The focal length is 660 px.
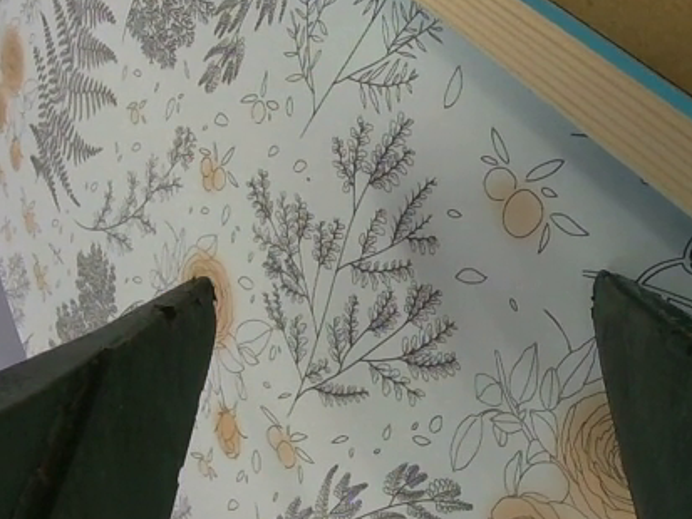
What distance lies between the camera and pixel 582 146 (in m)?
0.147

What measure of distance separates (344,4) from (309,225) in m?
0.073

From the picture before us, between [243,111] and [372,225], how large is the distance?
75 millimetres

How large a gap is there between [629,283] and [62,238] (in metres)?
0.331

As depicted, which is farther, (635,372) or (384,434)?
(384,434)

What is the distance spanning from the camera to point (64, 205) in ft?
1.230

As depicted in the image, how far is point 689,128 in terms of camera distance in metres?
0.110

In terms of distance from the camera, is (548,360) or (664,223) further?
(548,360)

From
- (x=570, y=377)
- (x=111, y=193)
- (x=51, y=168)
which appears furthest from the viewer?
(x=51, y=168)

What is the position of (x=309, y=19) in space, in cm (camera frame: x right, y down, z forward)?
(-1.2, -7.8, 21.0)

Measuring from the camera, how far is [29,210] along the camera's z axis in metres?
0.415

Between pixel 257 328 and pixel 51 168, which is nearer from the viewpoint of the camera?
pixel 257 328

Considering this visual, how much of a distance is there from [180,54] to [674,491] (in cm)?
23.8

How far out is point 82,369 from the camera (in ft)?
0.323

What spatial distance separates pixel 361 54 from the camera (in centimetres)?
19.5

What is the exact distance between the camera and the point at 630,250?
142 mm

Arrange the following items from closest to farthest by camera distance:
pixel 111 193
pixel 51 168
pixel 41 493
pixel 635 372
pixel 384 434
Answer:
pixel 41 493 < pixel 635 372 < pixel 384 434 < pixel 111 193 < pixel 51 168

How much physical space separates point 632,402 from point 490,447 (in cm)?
6.4

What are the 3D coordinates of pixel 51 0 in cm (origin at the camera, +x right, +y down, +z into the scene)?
(-15.8, -13.9, 35.8)

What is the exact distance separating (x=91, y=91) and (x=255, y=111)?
0.137 m

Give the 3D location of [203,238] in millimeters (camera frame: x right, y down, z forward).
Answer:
(-57, -9, 274)

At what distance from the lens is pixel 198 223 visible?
0.275m

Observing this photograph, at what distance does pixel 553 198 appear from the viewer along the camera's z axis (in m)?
0.154
